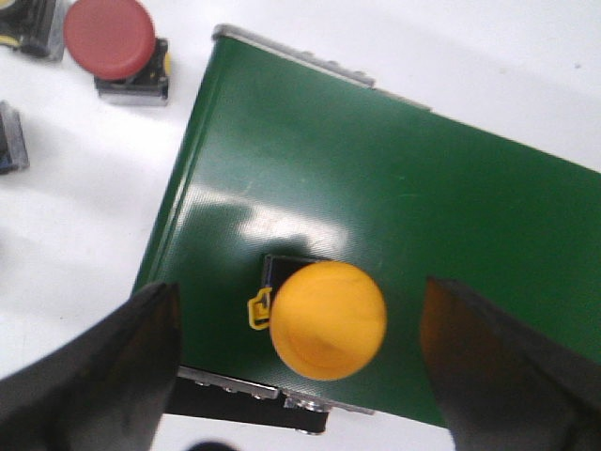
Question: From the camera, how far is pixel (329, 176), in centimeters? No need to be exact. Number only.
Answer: 22

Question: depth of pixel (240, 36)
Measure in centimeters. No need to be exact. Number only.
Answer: 21

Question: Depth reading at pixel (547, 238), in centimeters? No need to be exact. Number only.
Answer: 24

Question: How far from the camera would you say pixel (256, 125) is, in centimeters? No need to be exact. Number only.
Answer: 22

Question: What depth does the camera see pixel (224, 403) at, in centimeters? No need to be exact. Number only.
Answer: 22

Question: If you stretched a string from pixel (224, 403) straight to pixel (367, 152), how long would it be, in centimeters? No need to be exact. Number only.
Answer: 14

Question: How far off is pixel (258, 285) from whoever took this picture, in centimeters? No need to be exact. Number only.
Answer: 22

